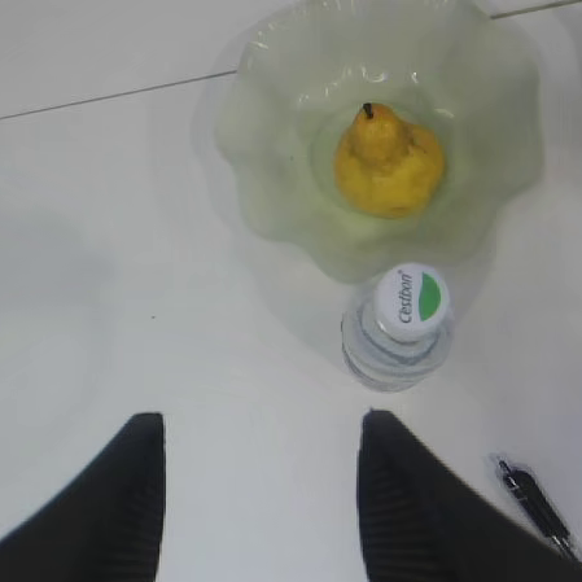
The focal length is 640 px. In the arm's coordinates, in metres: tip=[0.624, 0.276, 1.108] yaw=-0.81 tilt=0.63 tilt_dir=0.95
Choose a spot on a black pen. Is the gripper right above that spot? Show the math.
Black pen: at (520, 482)
Where the gripper would land: (318, 454)
Error right in the picture ≈ 0.128 m
Error up in the picture ≈ -0.015 m
Picture right, in the arm's axes = (cos(yaw), sin(yaw)) = (cos(-0.81), sin(-0.81)) = (0.689, -0.724)
Picture up, in the arm's axes = (-sin(yaw), cos(yaw)) = (0.724, 0.689)
Move = error right × picture right + error up × picture up = 0.128 × (0.689, -0.724) + (-0.015) × (0.724, 0.689) = (0.077, -0.103) m
Goal = tip + move = (0.624, 0.276) + (0.077, -0.103) = (0.701, 0.173) m
Length of the move = √(0.077² + (-0.103)²) = 0.129 m
Lined up (within 0.02 m)? 0.129 ≥ 0.02, so no
